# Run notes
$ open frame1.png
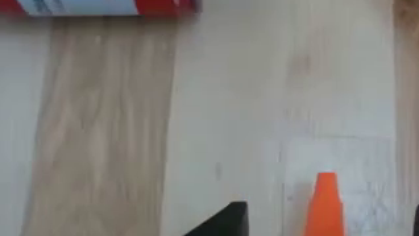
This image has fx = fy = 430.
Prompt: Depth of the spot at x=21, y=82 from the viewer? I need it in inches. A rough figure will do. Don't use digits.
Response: seven inches

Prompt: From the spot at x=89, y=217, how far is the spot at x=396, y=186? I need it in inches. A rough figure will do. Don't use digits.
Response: four inches

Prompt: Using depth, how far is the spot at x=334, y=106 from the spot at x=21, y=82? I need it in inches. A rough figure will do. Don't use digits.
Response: five inches

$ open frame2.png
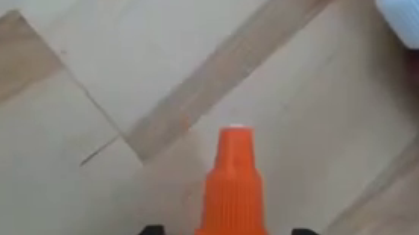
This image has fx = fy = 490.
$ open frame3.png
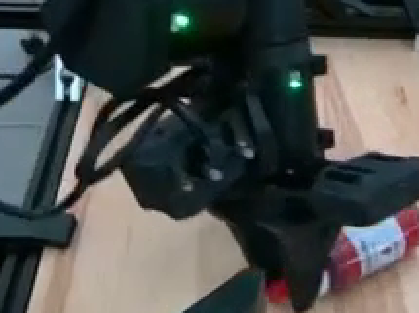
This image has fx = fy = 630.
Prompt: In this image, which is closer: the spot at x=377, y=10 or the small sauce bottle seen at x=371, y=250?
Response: the small sauce bottle seen at x=371, y=250

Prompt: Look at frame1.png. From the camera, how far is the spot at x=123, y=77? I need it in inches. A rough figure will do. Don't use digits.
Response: seven inches

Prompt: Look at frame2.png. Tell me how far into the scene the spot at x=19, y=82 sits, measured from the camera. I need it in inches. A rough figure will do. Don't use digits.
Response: four inches

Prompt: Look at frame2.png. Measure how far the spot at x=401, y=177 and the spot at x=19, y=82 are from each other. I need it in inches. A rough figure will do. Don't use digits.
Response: four inches

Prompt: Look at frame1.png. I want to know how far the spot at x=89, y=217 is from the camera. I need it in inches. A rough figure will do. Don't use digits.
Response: six inches

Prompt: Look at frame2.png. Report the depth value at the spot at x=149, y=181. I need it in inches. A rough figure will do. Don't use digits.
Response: four inches

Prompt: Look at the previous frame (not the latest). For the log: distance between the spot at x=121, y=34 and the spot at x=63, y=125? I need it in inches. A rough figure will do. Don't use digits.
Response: one inch

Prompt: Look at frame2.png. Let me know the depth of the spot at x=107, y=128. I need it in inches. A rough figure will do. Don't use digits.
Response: four inches

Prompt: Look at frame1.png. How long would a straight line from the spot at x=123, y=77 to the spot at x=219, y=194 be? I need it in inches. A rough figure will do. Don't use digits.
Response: two inches

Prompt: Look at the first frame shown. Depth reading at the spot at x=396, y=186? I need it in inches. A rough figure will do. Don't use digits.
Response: six inches

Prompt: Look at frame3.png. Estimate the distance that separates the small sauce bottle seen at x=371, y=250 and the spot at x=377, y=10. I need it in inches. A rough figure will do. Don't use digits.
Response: thirteen inches

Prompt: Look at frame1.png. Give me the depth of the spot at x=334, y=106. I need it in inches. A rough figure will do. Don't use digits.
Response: six inches

